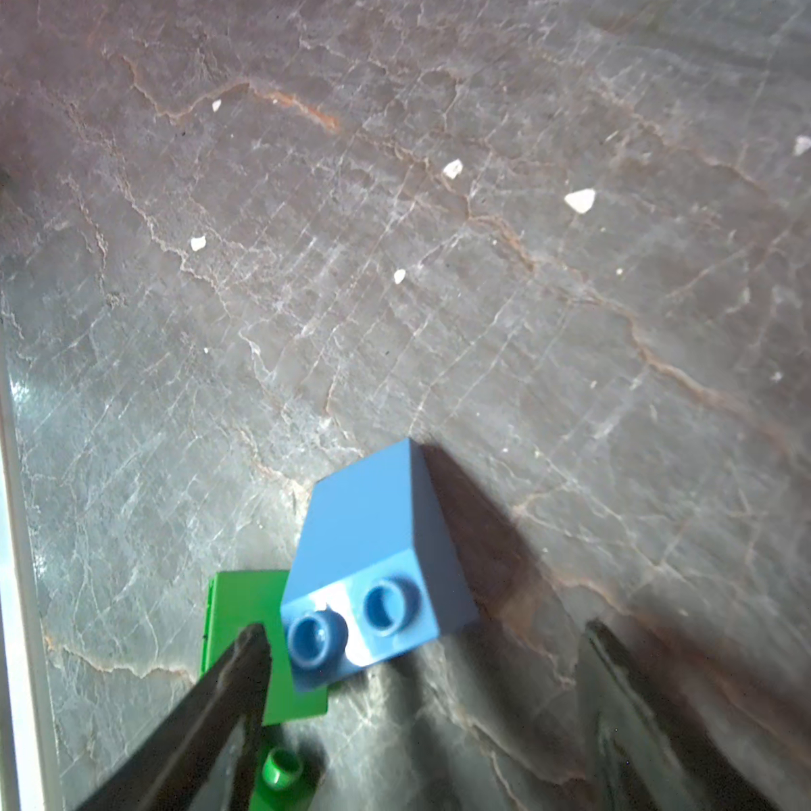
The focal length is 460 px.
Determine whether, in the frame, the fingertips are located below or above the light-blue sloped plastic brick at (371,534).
below
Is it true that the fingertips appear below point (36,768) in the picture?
no
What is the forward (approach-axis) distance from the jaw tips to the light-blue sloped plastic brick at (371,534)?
about 1.5cm
